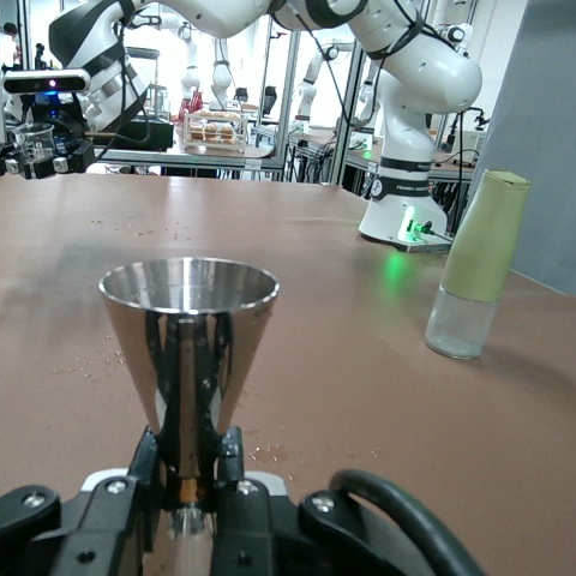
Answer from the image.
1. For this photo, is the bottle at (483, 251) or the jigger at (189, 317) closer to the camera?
The jigger.
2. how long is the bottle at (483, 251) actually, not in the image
Approximately 23.7 centimetres.
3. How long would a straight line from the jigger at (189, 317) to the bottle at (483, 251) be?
Approximately 55.1 centimetres.
